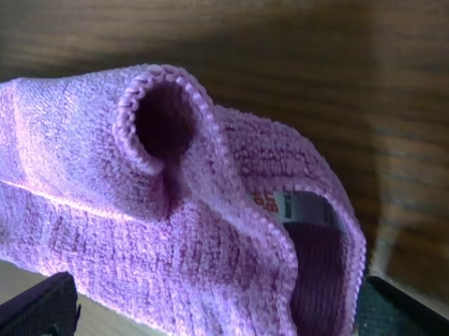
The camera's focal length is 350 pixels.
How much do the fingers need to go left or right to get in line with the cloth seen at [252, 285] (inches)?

Right: 0.5in.

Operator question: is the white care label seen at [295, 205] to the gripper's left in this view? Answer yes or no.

No.

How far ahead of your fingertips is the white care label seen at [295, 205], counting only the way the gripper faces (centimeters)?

About 2.6cm.

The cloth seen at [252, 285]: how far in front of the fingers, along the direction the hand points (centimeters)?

About 1.0cm.

